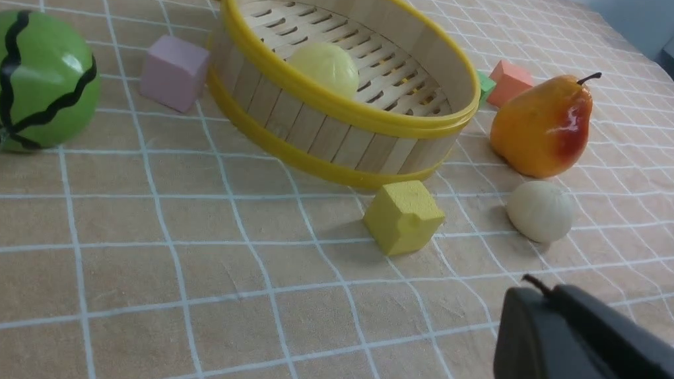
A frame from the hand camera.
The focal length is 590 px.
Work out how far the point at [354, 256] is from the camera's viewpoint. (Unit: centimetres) Around 38.9 cm.
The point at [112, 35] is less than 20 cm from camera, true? No.
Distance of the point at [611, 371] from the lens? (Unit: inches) Around 3.6 in.
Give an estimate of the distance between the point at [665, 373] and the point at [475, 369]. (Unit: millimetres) Around 285 mm.
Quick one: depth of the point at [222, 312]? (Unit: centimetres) Around 31.7 cm.
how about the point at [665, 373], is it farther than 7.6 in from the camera No.
